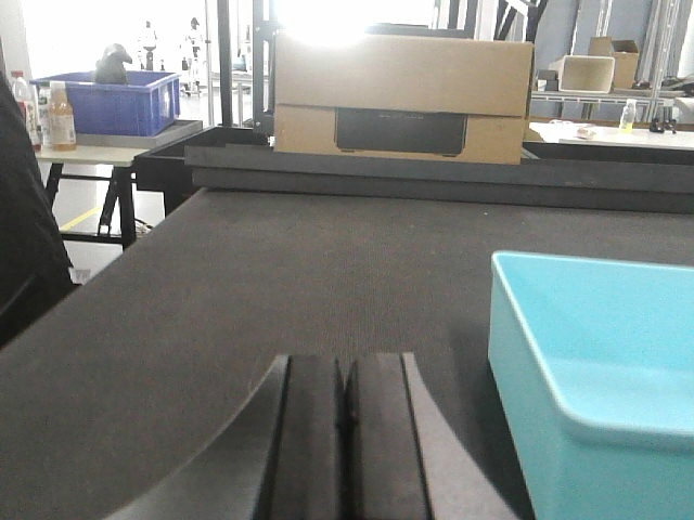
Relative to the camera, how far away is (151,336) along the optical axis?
20.33 inches

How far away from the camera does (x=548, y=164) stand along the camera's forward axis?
101.2 centimetres

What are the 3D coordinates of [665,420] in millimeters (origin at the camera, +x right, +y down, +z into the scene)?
(254, 142, 415)

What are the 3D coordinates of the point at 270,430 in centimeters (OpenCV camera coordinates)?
(-1.0, 3.1, 8.6)

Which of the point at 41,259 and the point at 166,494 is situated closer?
the point at 166,494

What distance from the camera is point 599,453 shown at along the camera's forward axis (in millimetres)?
266

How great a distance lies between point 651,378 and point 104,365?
0.476 m

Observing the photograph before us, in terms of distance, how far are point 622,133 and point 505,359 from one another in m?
2.463

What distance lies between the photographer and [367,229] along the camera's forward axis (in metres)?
0.840

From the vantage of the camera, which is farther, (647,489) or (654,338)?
(654,338)

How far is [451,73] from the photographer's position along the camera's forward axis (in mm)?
983

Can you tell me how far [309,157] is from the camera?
99.5 centimetres

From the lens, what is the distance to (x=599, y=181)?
0.990 m

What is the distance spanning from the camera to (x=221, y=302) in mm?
587

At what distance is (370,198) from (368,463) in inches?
36.59

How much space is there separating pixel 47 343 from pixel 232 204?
47.1 cm

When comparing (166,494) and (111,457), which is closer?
(166,494)

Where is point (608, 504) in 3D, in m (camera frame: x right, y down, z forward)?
(0.141, 0.138, 0.278)

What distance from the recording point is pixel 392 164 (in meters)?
0.984

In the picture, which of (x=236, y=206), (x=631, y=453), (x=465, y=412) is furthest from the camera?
(x=236, y=206)

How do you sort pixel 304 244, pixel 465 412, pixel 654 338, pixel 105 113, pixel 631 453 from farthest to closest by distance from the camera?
pixel 105 113
pixel 304 244
pixel 654 338
pixel 465 412
pixel 631 453

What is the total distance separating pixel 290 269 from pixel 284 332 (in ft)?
0.519

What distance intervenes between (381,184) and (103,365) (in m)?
0.647
